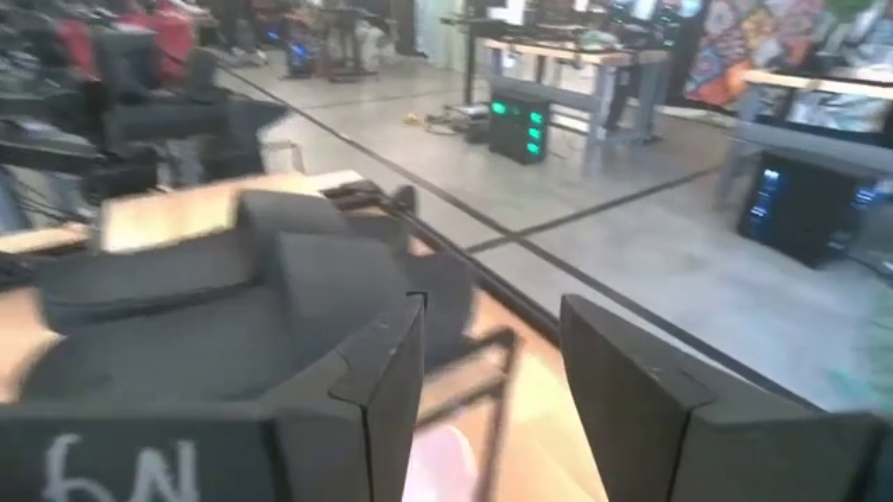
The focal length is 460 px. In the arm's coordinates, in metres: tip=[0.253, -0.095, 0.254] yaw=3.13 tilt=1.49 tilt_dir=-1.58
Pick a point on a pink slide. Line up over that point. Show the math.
Pink slide: pixel (441, 474)
Spot straight below the gripper: below the picture
Offset right in the picture ≈ -0.017 m
Offset up in the picture ≈ 0.160 m
Picture right, in the arm's axes = (cos(yaw), sin(yaw)) = (cos(3.13), sin(3.13)) = (-1.000, 0.012)
Picture up, in the arm's axes = (-sin(yaw), cos(yaw)) = (-0.012, -1.000)
Move = offset right * picture right + offset up * picture up = -0.017 * (-1.000, 0.012) + 0.160 * (-0.012, -1.000) = (0.015, -0.160) m
Goal = tip + move = (0.253, -0.095) + (0.015, -0.160) = (0.268, -0.255) m
Distance to move = sqrt(0.015^2 + (-0.160)^2) = 0.161 m
Lined up already (within 0.02 m)? 0.161 >= 0.02, so no
